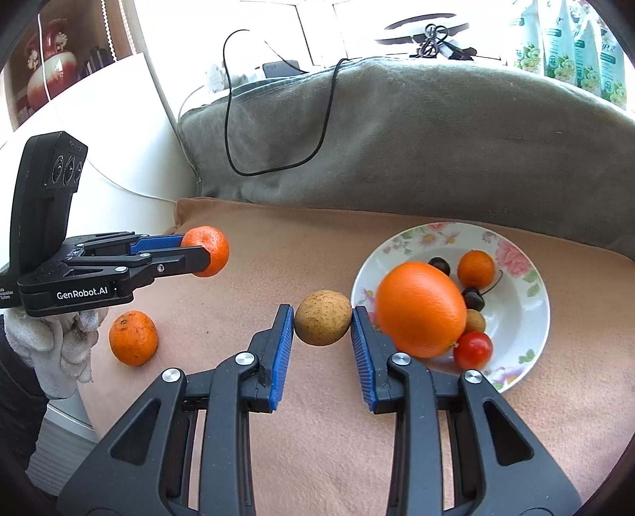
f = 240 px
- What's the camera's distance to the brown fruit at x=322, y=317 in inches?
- 4.2in
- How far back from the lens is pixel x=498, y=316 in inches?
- 6.6in
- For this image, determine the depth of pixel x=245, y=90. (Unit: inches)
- 9.8in
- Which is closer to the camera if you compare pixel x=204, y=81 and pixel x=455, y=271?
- pixel x=455, y=271
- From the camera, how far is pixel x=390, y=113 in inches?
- 7.7in
